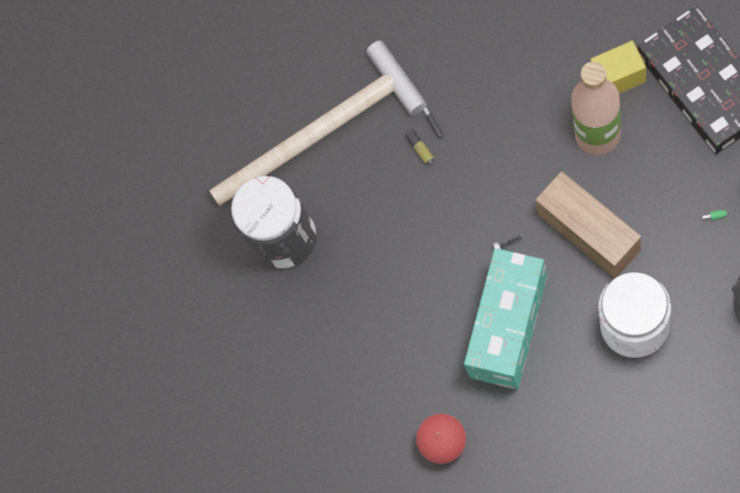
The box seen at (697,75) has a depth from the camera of 2.48 m.
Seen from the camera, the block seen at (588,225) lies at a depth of 2.42 m.
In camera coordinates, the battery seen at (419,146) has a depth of 2.54 m.
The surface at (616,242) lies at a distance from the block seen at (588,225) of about 0.04 m.
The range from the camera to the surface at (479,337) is 2.38 m.
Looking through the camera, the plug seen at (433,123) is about 2.55 m away.
